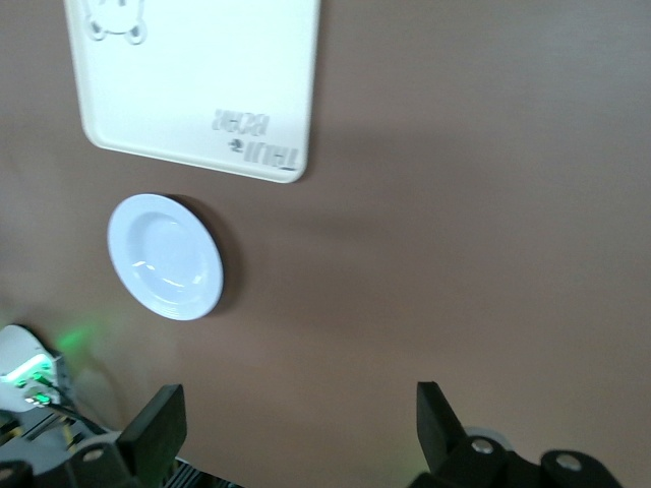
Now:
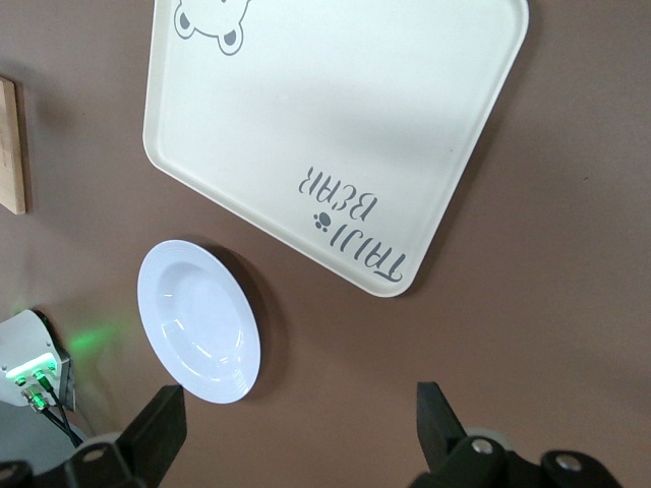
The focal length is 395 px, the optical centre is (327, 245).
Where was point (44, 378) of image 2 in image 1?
[41, 377]
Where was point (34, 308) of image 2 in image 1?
[14, 322]
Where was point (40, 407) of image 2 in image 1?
[45, 402]
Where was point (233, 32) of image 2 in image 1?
[136, 26]
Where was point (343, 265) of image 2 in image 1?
[258, 171]
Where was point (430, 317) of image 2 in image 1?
[324, 186]
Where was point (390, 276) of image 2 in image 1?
[291, 167]
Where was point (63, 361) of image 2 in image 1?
[56, 358]
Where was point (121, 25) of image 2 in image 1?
[42, 43]
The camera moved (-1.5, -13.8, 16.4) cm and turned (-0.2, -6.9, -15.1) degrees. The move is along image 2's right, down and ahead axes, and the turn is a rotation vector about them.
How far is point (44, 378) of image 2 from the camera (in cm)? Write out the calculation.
Match in image 1: (41, 377)
Lens distortion: small
Corrected for the turn = (41, 377) rotated by (0.2, 6.9, 15.1) degrees = (86, 298)
Shift in y = 298 − 378 = -80 px
Pixels from centre = 298 − 245 = 53 px
Depth = (focal length × move down − pixels from centre × move ahead) ÷ shift = (395 × (-13.8) − 53 × 16.4) ÷ (-80) = (-5451 − 869.2) ÷ (-80) = -6320.2 ÷ (-80) = 79.0 cm
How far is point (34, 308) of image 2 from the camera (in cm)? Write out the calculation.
Match in image 1: (14, 322)
Lens distortion: small
Corrected for the turn = (14, 322) rotated by (0.2, 6.9, 15.1) degrees = (77, 243)
Shift in y = 243 − 308 = -65 px
Pixels from centre = 243 − 245 = -2 px
Depth = (focal length × move down − pixels from centre × move ahead) ÷ shift = (395 × (-13.8) − (-2) × 16.4) ÷ (-65) = (-5451 − (-32.8)) ÷ (-65) = -5418.2 ÷ (-65) = 83.4 cm
